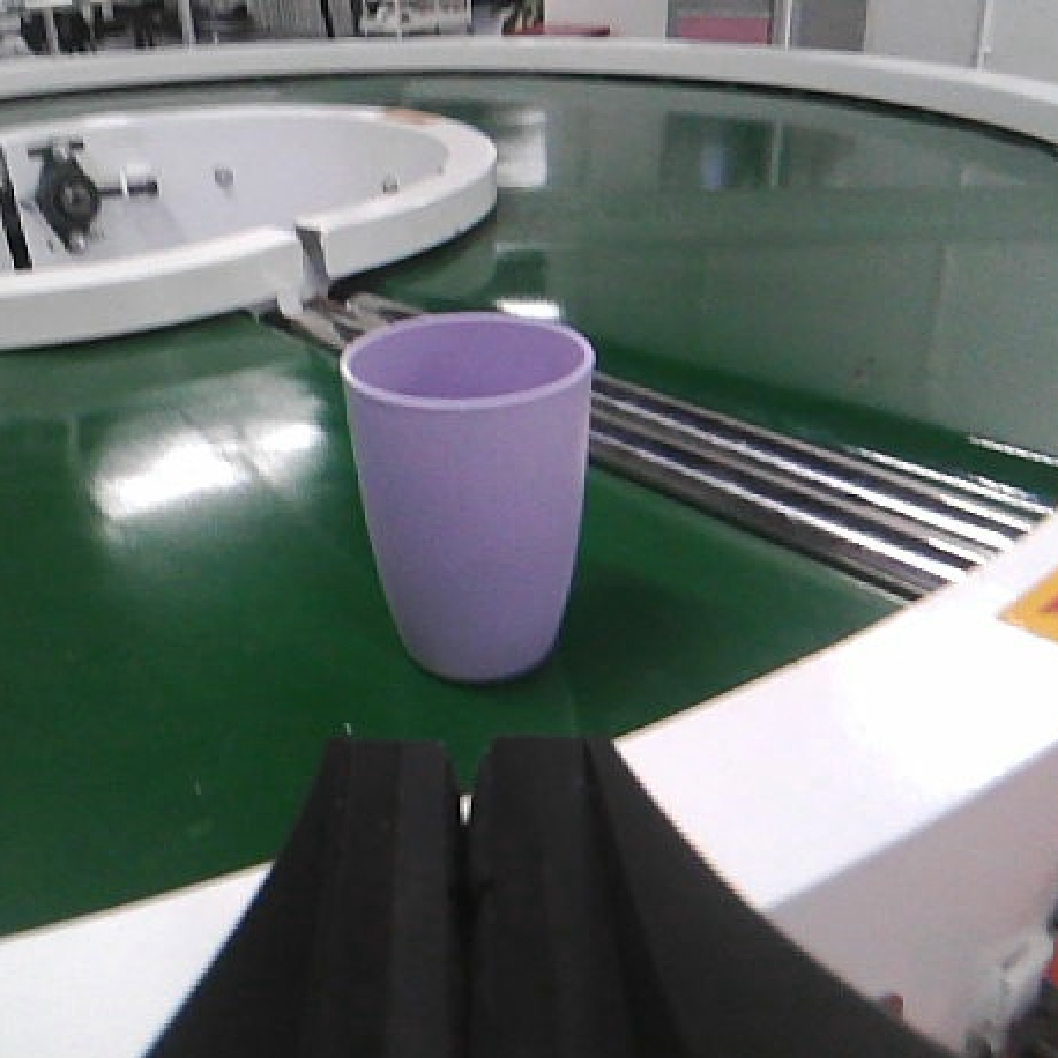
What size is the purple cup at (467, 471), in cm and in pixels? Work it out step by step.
Real span: about 12.1 cm
Endpoints: (467, 313), (467, 680)
Apparent span = 680 - 313 = 367 px
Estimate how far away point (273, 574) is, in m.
0.442
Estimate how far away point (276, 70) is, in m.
1.662
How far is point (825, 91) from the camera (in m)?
1.303
